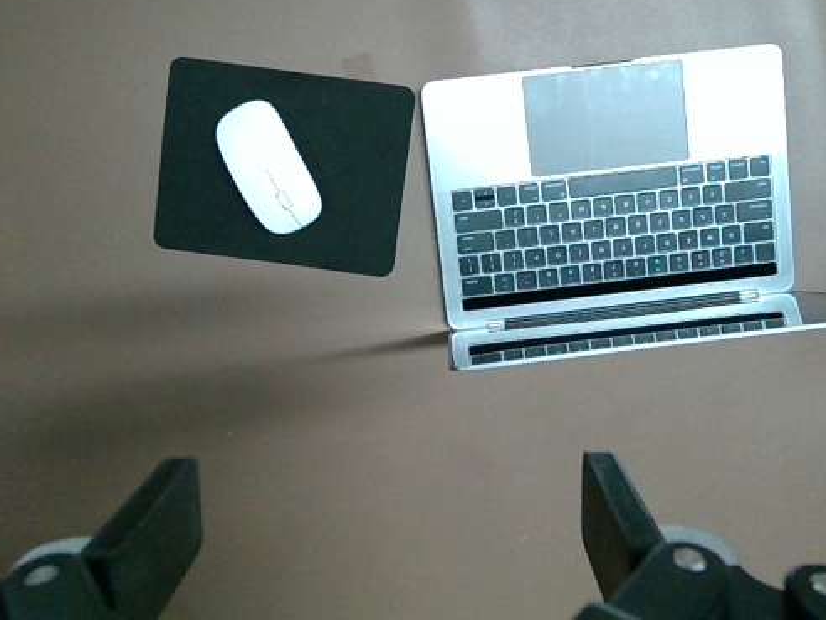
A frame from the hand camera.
1. To get my fingers lined up with the trackpad at pixel (606, 116), which way and how far do I move sideways? Report lengths in millimeters.
153 millimeters to the right
2. how far ahead of the gripper tips is the trackpad at pixel (606, 116) along its axis
Report lengths in millimeters.
roughly 392 millimeters
3. Should the gripper go up or down in the onboard camera view so it's aimed squarely at the trackpad at pixel (606, 116)?
up
